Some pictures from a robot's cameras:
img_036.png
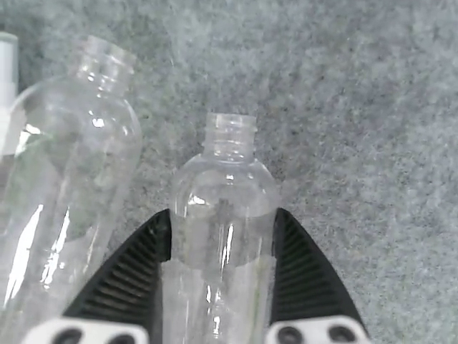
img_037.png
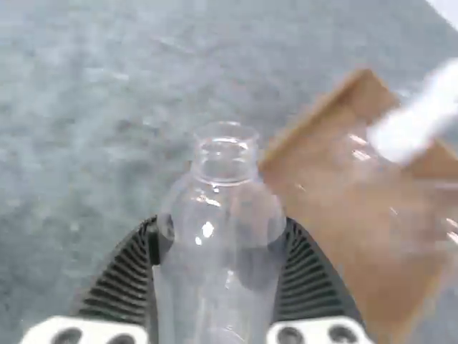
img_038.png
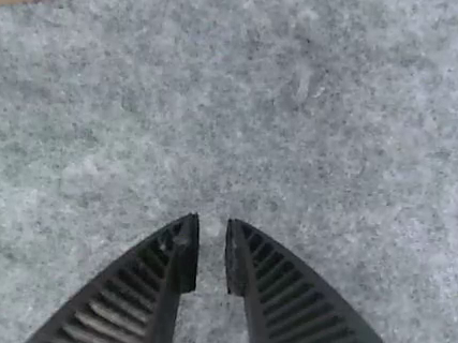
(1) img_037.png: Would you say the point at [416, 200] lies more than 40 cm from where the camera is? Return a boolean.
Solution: false
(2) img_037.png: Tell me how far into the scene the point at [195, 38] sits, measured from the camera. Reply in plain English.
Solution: It's roughly 31.7 cm from the lens.
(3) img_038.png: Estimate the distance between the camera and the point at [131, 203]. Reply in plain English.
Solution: Maybe 13.8 cm.
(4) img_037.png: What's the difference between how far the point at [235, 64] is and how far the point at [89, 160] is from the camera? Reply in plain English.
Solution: The point at [235, 64] sits 5.2 cm further back.
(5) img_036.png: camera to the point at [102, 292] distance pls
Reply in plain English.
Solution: It's about 8.6 cm away.
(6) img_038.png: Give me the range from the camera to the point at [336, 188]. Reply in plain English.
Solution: Estimated at 14.3 cm.
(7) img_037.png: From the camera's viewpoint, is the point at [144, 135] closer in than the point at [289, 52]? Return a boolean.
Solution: true
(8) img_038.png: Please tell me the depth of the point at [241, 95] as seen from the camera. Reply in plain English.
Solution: Close to 14.2 cm.
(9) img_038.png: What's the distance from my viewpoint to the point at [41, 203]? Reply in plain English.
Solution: Estimated at 13.5 cm.
